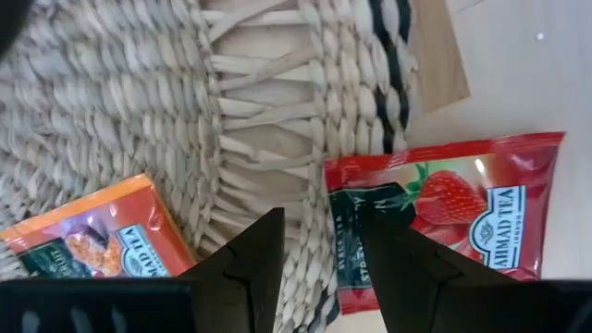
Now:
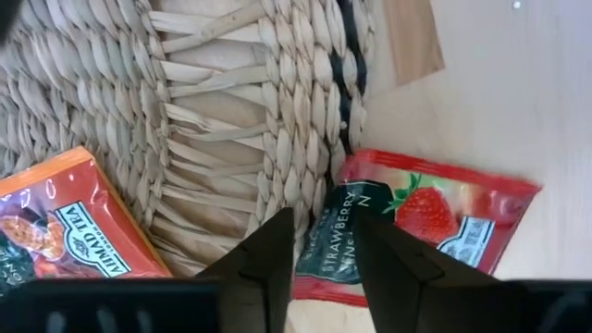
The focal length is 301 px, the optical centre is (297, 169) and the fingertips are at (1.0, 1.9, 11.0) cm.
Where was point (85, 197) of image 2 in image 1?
[143, 219]
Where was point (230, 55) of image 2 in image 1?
[282, 93]
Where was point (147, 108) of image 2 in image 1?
[203, 140]
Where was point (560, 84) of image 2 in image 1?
out of view
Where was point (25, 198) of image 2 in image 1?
[90, 219]
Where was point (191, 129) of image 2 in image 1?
[241, 159]
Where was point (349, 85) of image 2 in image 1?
[392, 120]
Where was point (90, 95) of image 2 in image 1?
[153, 128]
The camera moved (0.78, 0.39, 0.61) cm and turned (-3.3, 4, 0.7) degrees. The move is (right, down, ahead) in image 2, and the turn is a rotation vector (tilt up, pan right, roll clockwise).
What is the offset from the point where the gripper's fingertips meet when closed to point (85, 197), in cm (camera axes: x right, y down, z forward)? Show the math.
In image 1: (143, 219)
Lens distortion: small
Without the rotation = (143, 219) rotated by (3.3, -4, -0.7) degrees = (117, 205)
Parallax in x = 117 − 85 = 32 px
Pixels from centre = 117 − 297 = -180 px
Depth = (focal length × move right − pixels from centre × move ahead) / parallax = (301 × 0.78 − (-180) × 0.61) / 32 = (234.78 − (-109.8)) / 32 = 344.58 / 32 = 10.8 cm
Right of the camera = (x − centre x) × depth / focal length = (85 − 297) × 10.8 / 301 = -7.6 cm
Down from the camera = (y − centre y) × depth / focal length = (197 − 169) × 10.8 / 301 = 1.0 cm
From the fingertips = (right, down, depth) − fingertips = (-7.6, 1.0, 10.8) − (1.0, 1.9, 11.0) = (-8.6, -0.9, -0.2) cm
Between the fingers? no
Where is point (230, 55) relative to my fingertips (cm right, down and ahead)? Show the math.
In image 1: (282, 93)
Lens distortion: small
Without the rotation = (282, 93) rotated by (3.3, -4, -0.7) degrees = (259, 74)
Parallax in x = 259 − 230 = 29 px
Pixels from centre = 259 − 297 = -38 px
Depth = (focal length × move right − pixels from centre × move ahead) / parallax = (301 × 0.78 − (-38) × 0.61) / 29 = (234.78 − (-23.18)) / 29 = 257.96 / 29 = 8.9 cm
Right of the camera = (x − centre x) × depth / focal length = (230 − 297) × 8.9 / 301 = -2.0 cm
Down from the camera = (y − centre y) × depth / focal length = (55 − 169) × 8.9 / 301 = -3.4 cm
From the fingertips = (right, down, depth) − fingertips = (-2.0, -3.4, 8.9) − (1.0, 1.9, 11.0) = (-3.0, -5.3, -2.1) cm
Between the fingers? no
